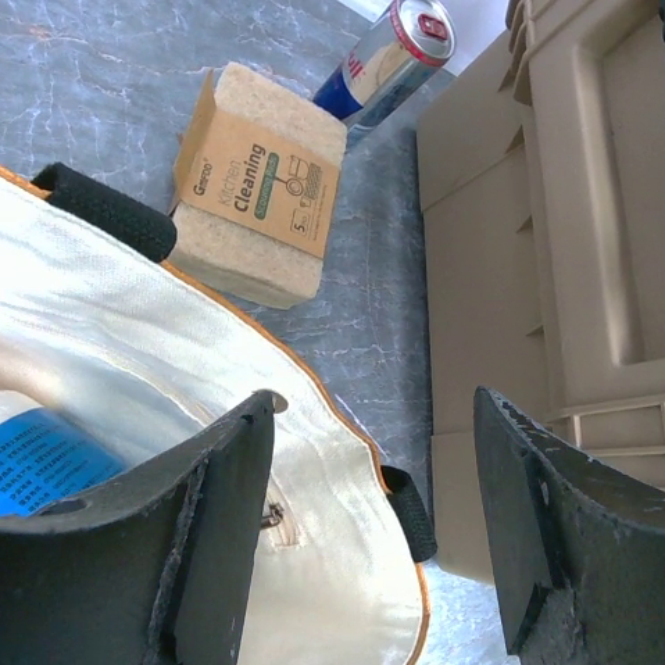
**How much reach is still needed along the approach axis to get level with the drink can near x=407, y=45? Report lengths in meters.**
Approximately 0.294 m.

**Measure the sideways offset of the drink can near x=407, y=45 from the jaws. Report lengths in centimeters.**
Right by 2.1 cm.

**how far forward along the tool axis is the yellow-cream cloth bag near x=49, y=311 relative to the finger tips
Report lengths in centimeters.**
Approximately 2.6 cm.

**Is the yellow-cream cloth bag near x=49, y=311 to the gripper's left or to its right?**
Left.

